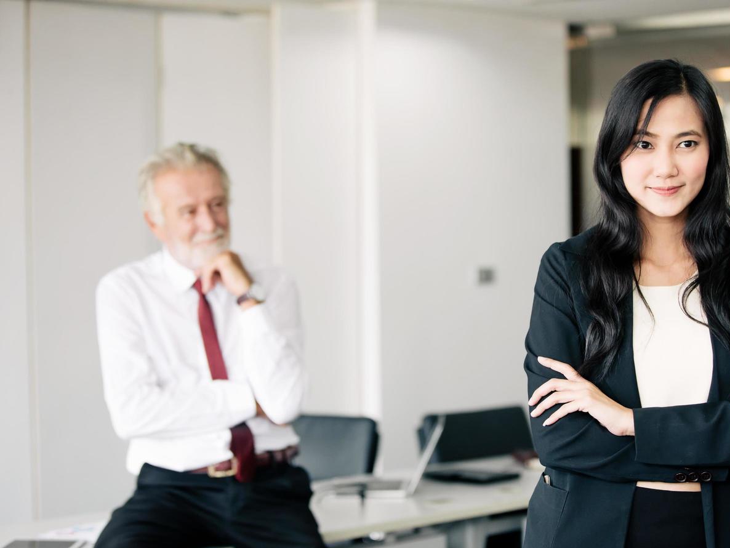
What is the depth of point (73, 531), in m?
2.73
